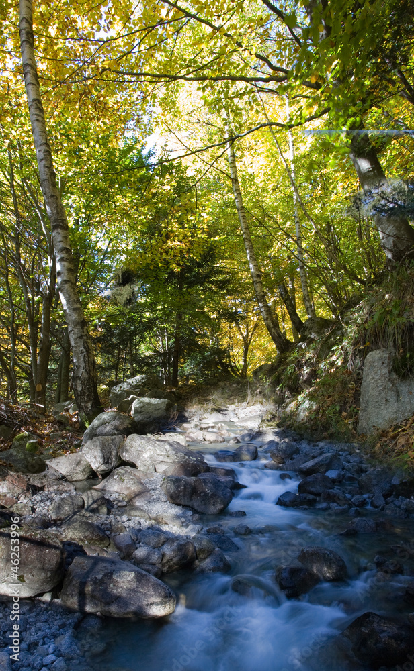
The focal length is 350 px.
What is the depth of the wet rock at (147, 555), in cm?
341.0
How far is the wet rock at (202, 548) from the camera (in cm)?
363.9
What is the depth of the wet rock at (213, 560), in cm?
345.7
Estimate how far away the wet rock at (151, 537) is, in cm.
368.8
